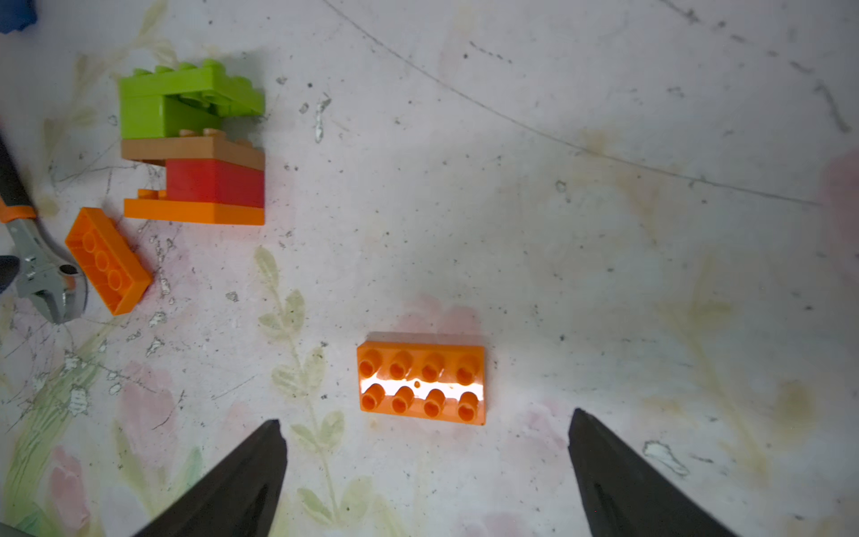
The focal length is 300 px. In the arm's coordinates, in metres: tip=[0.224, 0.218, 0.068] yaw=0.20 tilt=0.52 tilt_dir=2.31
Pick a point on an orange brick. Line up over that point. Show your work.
Orange brick: pixel (416, 381)
Where the gripper would land: (454, 380)
Offset right in the image ≈ -0.019 m
Offset up in the image ≈ -0.004 m
Image right, in the arm's axes = (cos(yaw), sin(yaw)) = (cos(0.20), sin(0.20)) = (0.980, 0.199)
Image up, in the arm's axes = (-sin(yaw), cos(yaw)) = (-0.199, 0.980)
Move = offset right × image right + offset up × image up = -0.019 × (0.980, 0.199) + (-0.004) × (-0.199, 0.980) = (-0.018, -0.008) m
Goal = tip + move = (0.224, 0.218) + (-0.018, -0.008) = (0.206, 0.210) m
Distance to move = √((-0.018)² + (-0.008)²) = 0.01970 m
Lined up to begin with (within 0.02 m)? 0.01970 < 0.02, so yes
